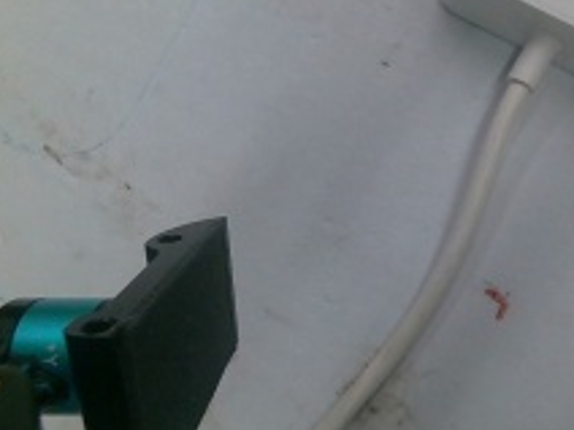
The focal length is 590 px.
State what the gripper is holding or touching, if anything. Nothing that can be seen
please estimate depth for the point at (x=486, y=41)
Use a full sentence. From where the picture was taken, the point at (x=486, y=41) is about 0.203 metres away.
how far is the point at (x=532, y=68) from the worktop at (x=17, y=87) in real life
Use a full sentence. The point at (x=532, y=68) lies at a distance from the worktop at (x=17, y=87) of about 0.193 metres.
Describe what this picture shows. A black gripper part with a teal cylindrical piece sits over a scuffed, pale surface, with a white cable running from a white object in the top right corner and a small red mark to the right of the cable.
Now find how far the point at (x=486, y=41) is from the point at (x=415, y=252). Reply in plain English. Straight-line distance, the point at (x=415, y=252) to the point at (x=486, y=41): 0.079 metres.
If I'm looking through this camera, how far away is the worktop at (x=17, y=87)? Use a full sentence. The camera's distance to the worktop at (x=17, y=87) comes out to 0.249 metres.
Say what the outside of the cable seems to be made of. Plastic or rubber
